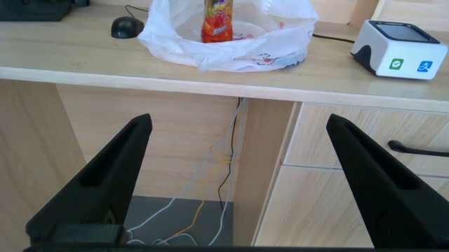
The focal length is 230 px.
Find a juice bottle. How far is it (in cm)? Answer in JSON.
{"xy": [217, 32], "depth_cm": 43.7}
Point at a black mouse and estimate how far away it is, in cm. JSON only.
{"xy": [127, 28], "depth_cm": 45.4}
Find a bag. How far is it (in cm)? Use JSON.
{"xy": [273, 23], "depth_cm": 49.1}
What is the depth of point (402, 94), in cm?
33.7
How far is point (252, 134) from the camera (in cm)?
71.7
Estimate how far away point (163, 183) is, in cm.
116.7
